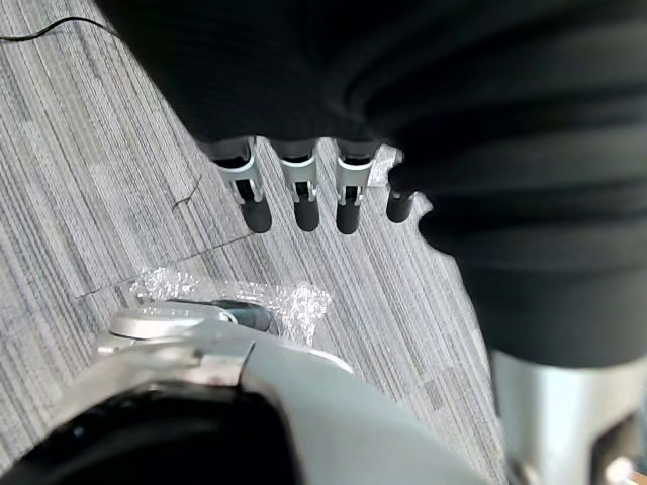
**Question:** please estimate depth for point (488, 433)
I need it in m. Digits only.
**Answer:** 0.672

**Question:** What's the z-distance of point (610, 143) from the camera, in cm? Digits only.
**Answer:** 4.7

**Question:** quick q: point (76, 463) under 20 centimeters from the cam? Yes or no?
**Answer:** Yes.

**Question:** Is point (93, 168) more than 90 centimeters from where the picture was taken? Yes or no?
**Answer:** No.

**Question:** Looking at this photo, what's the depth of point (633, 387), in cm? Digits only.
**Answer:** 6.2

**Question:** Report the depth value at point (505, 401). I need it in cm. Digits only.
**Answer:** 7.3

